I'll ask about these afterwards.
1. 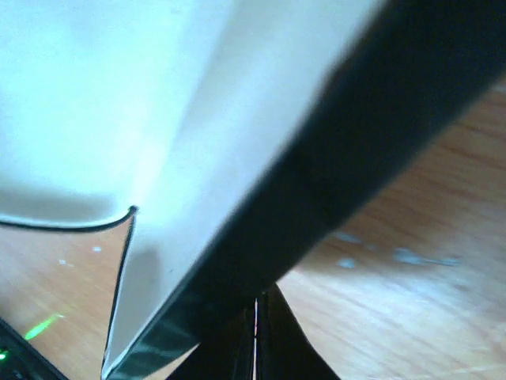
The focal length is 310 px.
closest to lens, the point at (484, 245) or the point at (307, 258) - the point at (484, 245)
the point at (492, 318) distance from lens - 78 millimeters
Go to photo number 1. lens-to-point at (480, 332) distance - 81 millimeters
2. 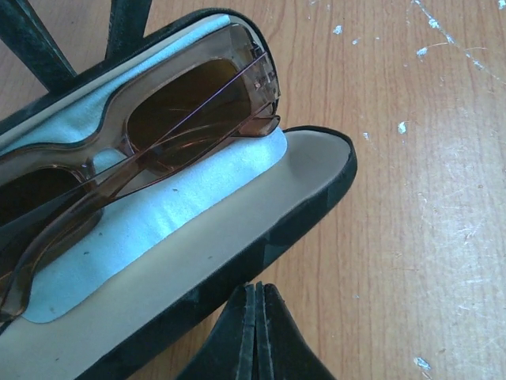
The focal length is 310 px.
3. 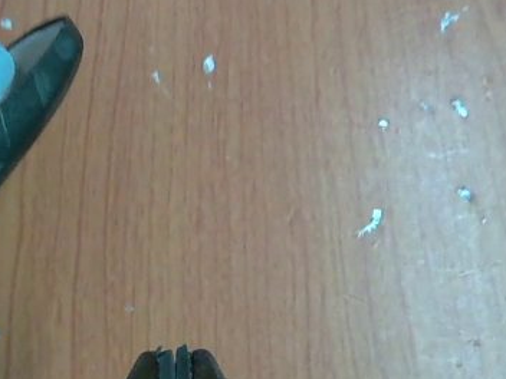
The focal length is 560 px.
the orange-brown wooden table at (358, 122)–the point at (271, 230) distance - 47 millimeters
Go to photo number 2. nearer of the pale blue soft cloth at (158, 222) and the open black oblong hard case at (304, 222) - the open black oblong hard case
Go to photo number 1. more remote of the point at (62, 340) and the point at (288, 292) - the point at (62, 340)
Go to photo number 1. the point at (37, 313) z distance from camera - 287 millimeters
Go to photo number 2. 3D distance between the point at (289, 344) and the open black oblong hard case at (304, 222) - 40 millimeters
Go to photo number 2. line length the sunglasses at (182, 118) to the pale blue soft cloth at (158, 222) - 40 millimeters
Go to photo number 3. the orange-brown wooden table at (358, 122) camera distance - 189 millimeters
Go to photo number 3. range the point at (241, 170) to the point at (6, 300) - 81 millimeters
